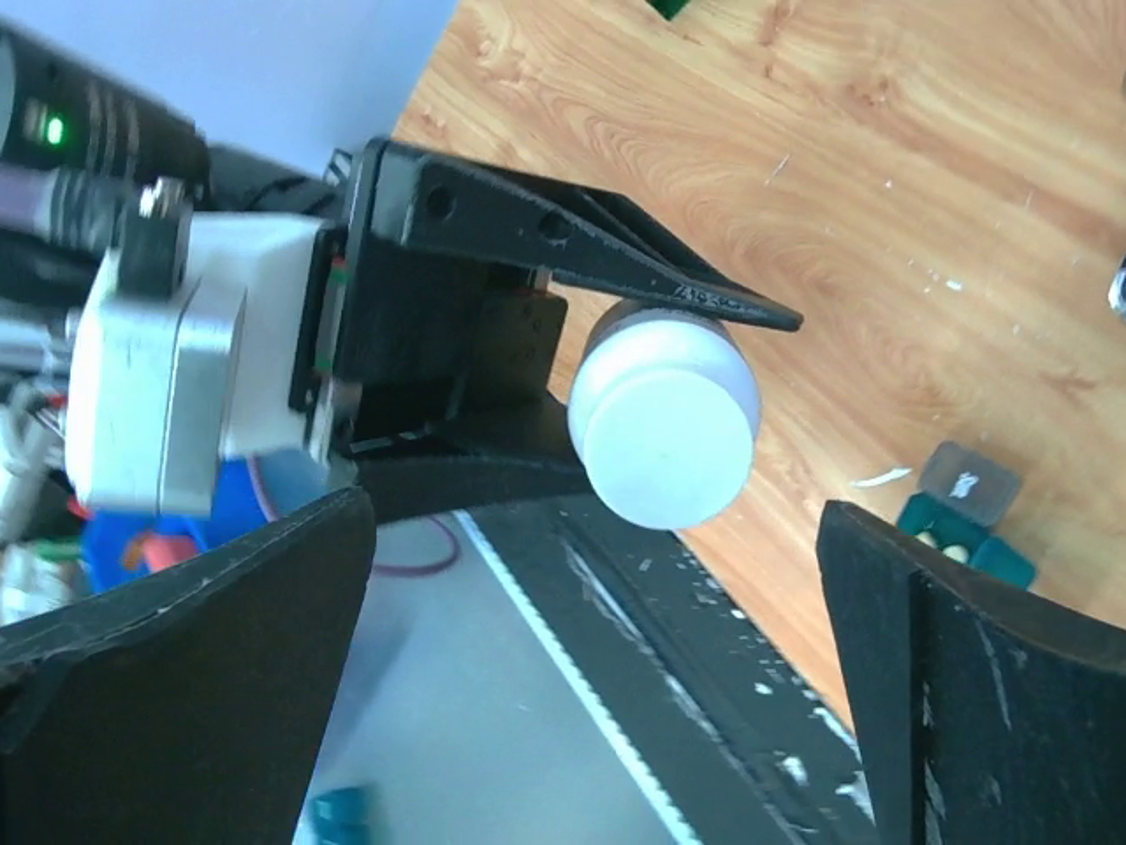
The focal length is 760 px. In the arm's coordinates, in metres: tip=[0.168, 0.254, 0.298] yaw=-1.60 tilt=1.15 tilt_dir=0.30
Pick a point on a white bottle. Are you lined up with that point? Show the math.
White bottle: at (664, 400)
Where the gripper would land if lowered vertically: (946, 529)
Gap right in the picture ≈ 0.003 m
Gap up in the picture ≈ 0.025 m
Picture right, in the arm's axes = (cos(yaw), sin(yaw)) = (cos(-1.60), sin(-1.60)) = (-0.029, -1.000)
Picture up, in the arm's axes = (-sin(yaw), cos(yaw)) = (1.000, -0.029)
Move = gap right × picture right + gap up × picture up = 0.003 × (-0.029, -1.000) + 0.025 × (1.000, -0.029) = (0.025, -0.004) m
Goal = tip + move = (0.168, 0.254) + (0.025, -0.004) = (0.193, 0.250) m
Length of the move = √(0.025² + (-0.004)²) = 0.025 m
Lined up (within 0.02 m)? 0.025 ≥ 0.02, so no
